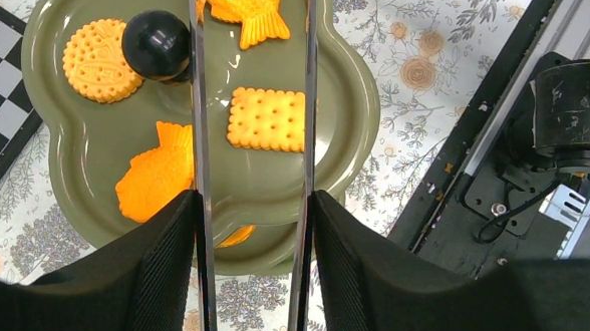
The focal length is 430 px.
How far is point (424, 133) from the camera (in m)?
0.475
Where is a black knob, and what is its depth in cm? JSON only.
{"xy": [157, 45], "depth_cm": 17.2}
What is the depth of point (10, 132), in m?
0.493
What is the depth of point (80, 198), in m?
0.234
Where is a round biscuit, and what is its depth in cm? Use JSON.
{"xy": [98, 60], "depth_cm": 24.0}
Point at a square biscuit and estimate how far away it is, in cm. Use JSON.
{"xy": [267, 117], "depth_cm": 23.4}
